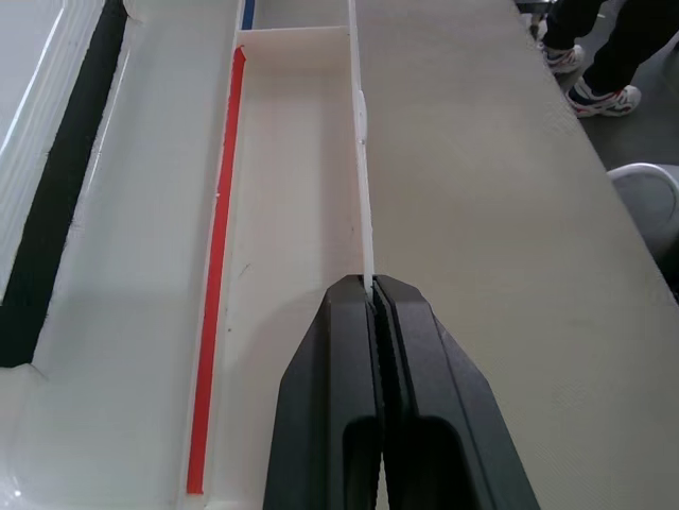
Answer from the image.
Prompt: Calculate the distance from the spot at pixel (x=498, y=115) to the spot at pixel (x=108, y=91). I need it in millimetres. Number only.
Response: 163

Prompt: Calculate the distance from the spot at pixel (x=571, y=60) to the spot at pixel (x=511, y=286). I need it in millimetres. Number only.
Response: 1424

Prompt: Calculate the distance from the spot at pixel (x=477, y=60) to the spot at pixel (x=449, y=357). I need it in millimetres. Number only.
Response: 200

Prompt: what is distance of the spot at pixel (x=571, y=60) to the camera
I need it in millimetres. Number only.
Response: 1247

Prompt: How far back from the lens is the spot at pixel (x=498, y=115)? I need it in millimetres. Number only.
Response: 193

